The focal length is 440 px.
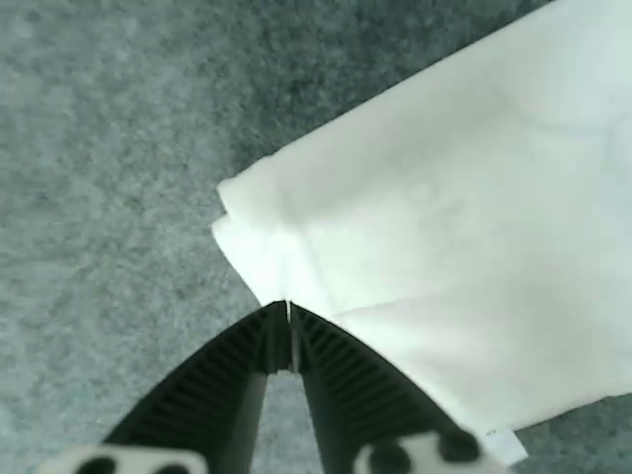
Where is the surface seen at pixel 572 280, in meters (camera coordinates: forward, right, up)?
(0.170, 0.098, -0.016)

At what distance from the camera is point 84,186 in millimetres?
161

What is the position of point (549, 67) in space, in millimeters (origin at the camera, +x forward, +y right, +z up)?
(145, 76, 55)

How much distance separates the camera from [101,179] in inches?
6.31

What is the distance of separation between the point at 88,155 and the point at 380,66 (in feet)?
0.345

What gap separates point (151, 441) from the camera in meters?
0.078

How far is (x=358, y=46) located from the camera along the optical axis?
14.3 centimetres

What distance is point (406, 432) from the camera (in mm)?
81

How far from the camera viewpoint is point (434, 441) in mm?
74

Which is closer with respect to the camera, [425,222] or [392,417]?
[392,417]

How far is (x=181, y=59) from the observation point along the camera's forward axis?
0.146 m

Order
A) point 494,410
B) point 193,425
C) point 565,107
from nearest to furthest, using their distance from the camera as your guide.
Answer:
point 193,425, point 565,107, point 494,410

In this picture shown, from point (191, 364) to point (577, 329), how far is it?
0.152 m

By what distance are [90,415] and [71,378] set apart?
0.065ft

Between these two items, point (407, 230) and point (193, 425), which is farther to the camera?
point (407, 230)

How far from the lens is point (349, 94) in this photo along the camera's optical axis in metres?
0.149

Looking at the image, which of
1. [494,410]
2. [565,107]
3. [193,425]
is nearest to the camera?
[193,425]

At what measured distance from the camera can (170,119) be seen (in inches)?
6.01

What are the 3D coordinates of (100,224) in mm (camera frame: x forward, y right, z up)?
(166, -80, 5)

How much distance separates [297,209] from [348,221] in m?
0.018

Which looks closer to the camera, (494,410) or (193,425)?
(193,425)

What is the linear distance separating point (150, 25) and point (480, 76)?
0.107 meters

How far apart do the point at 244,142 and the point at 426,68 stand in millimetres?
65
